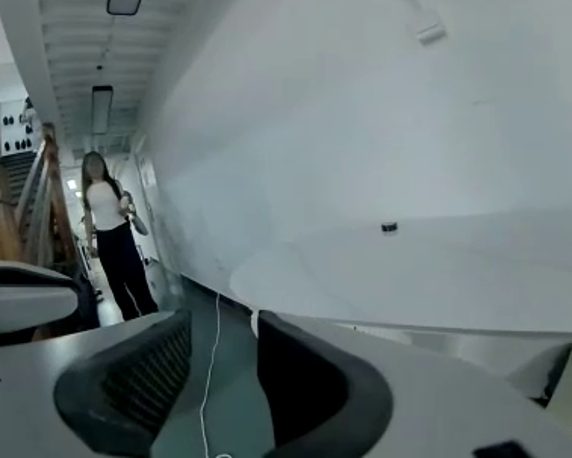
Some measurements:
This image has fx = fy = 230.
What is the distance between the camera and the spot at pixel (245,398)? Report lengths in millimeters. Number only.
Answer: 1040
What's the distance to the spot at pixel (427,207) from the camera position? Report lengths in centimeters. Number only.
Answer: 75.2
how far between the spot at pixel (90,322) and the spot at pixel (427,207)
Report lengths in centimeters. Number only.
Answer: 252.6
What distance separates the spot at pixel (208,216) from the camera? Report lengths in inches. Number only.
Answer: 72.3
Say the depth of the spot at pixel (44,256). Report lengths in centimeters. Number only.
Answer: 105.7
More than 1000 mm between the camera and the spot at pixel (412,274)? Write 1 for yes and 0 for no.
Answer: 0
